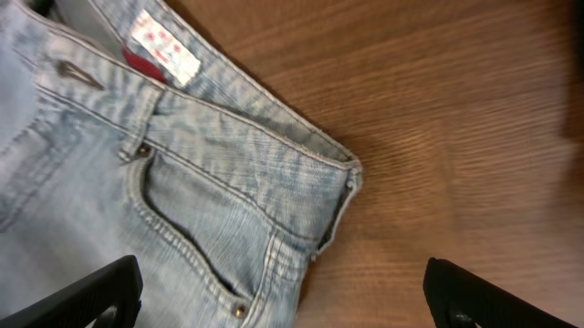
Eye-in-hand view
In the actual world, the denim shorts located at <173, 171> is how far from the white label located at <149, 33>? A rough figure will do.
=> Roughly 9 cm in a straight line.
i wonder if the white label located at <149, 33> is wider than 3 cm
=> no
